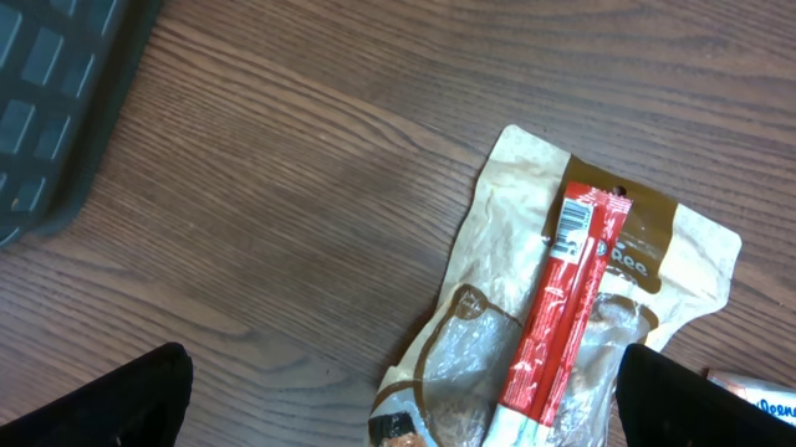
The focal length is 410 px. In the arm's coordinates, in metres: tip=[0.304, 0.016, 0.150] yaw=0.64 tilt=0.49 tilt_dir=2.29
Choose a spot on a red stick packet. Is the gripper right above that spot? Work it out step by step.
Red stick packet: pixel (595, 210)
Spot straight below the gripper: (409, 287)
Error right in the image ≈ 0.099 m
Error up in the image ≈ 0.046 m
Image right, in the arm's axes = (cos(yaw), sin(yaw)) = (cos(0.64), sin(0.64)) = (0.802, 0.597)
Image up, in the arm's axes = (-sin(yaw), cos(yaw)) = (-0.597, 0.802)
Move = error right × image right + error up × image up = 0.099 × (0.802, 0.597) + 0.046 × (-0.597, 0.802) = (0.052, 0.096) m
New position = tip + move = (0.304, 0.016) + (0.052, 0.096) = (0.356, 0.112) m
Length of the move = √(0.052² + 0.096²) = 0.109 m
Lined up (within 0.02 m)? 0.109 ≥ 0.02, so no
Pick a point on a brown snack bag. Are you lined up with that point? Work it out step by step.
Brown snack bag: pixel (664, 286)
Spot straight below the gripper: (409, 287)
Error right in the image ≈ 0.144 m
Error up in the image ≈ 0.005 m
Image right, in the arm's axes = (cos(yaw), sin(yaw)) = (cos(0.64), sin(0.64)) = (0.802, 0.597)
Image up, in the arm's axes = (-sin(yaw), cos(yaw)) = (-0.597, 0.802)
Move = error right × image right + error up × image up = 0.144 × (0.802, 0.597) + 0.005 × (-0.597, 0.802) = (0.113, 0.090) m
New position = tip + move = (0.304, 0.016) + (0.113, 0.090) = (0.417, 0.106) m
Length of the move = √(0.113² + 0.090²) = 0.144 m
Lined up (within 0.02 m)? 0.144 ≥ 0.02, so no
